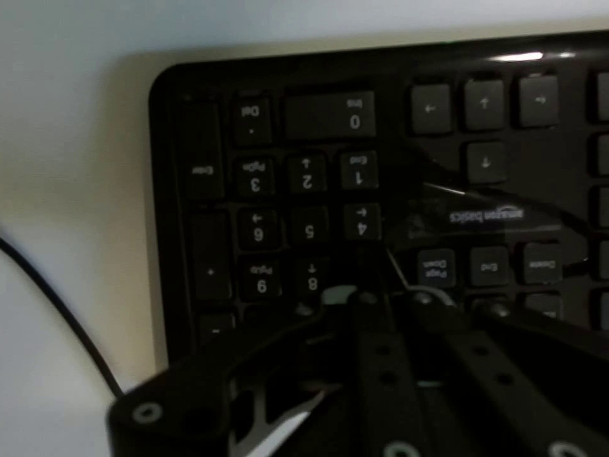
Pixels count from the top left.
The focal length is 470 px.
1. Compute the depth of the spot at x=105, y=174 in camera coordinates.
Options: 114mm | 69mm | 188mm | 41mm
188mm
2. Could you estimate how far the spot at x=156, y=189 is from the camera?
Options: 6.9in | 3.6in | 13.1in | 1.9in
6.9in
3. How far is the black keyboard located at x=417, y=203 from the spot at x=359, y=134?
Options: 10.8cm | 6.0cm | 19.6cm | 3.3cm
3.3cm
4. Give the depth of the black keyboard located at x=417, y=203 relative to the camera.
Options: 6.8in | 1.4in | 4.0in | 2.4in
6.8in
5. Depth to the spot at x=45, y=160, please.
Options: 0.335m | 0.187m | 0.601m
0.187m
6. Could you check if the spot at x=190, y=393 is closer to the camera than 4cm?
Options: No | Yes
No
